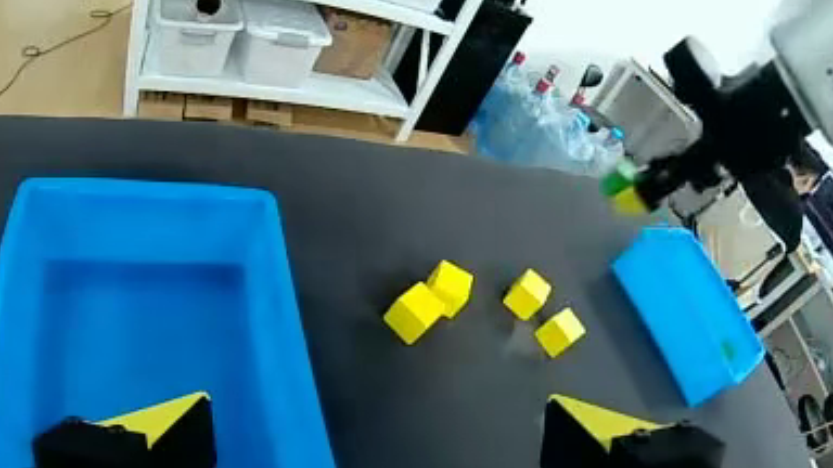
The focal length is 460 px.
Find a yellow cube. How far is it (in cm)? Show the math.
Position in the image: (421, 306)
Opposite edges: (395, 332), (433, 293)
Size in pixels = √((433 - 395)² + (332 - 293)²) = 54 px
Physical size ≈ 4.1 cm
Distance from the camera = focal length · physical size / size in pixels = 460 · 4.1 / 54 = 34.9 cm
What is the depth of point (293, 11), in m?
1.478
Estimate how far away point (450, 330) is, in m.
0.369
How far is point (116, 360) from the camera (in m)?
0.240
